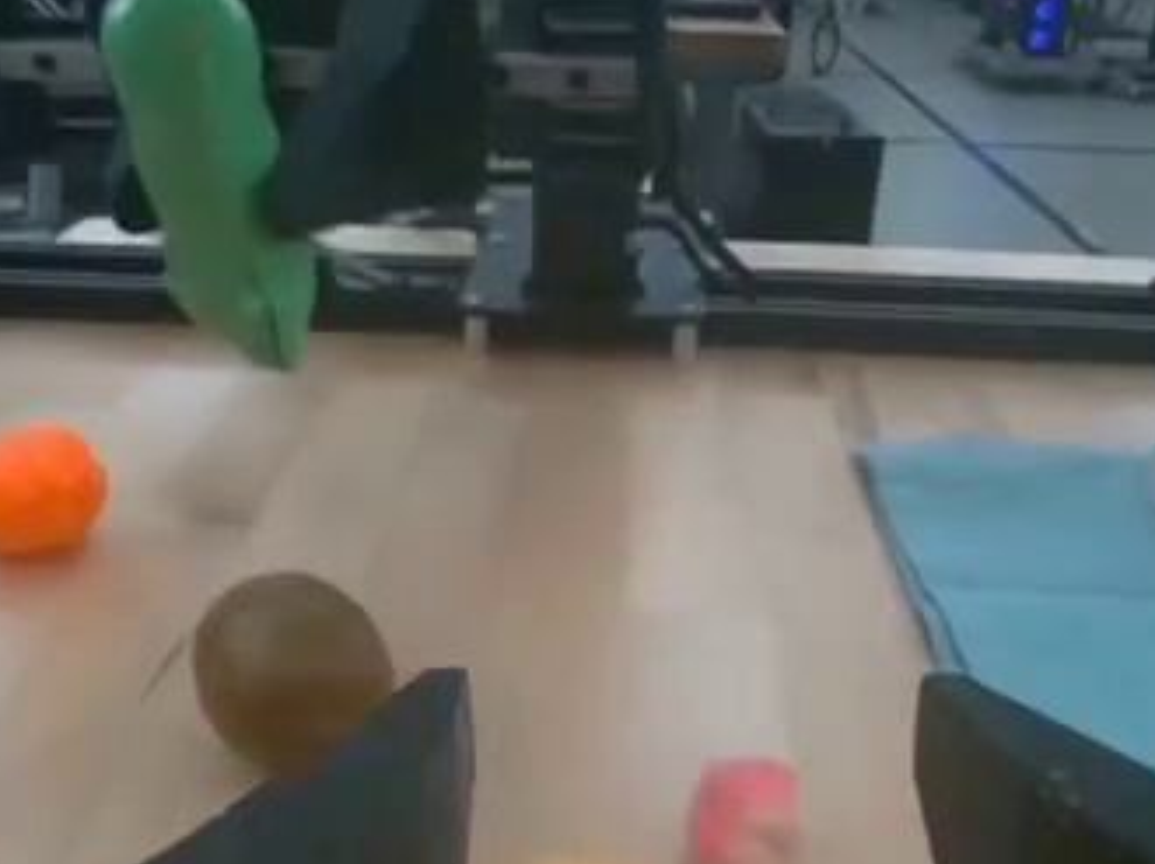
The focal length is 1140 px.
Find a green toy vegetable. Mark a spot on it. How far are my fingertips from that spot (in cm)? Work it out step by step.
Where the fingertips would meet: pixel (693, 755), depth ≈ 10.9 cm
Green toy vegetable: pixel (180, 40), depth ≈ 20.8 cm
Forward = object depth - fingertip depth = 20.8 - 10.9 = 9.9 cm
Right of the fingertips ≈ -8.5 cm
Down from the fingertips ≈ -11.4 cm
Distance = √(forward² + right² + down²) = √(9.9² + (-8.5)² + (-11.4)²) = 17.3 cm
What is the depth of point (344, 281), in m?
0.599
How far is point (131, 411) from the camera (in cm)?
51.6
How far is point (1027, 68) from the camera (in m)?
4.778
